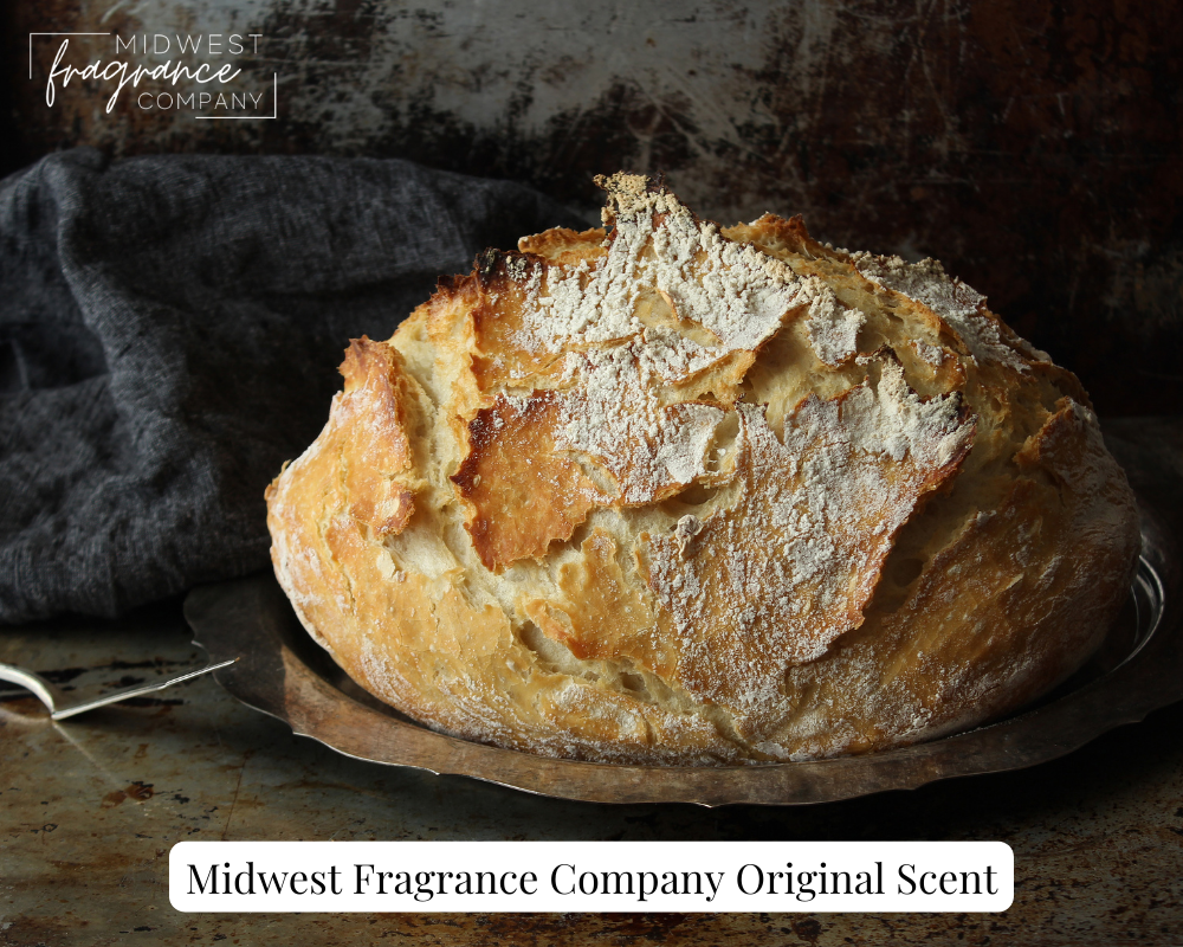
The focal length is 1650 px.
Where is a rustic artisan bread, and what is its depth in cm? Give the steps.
Position in the image: (705, 500)
Edges: (267, 494), (1131, 506)
Size in pixels = sqrt((1131 - 267)^2 + (506 - 494)^2) = 864 px
Actual size: about 23.0 cm
Depth = focal length * actual size / size in pixels = 1650 * 23.0 / 864 = 43.9 cm
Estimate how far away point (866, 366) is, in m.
0.44
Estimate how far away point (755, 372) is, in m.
0.44
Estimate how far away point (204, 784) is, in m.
0.47
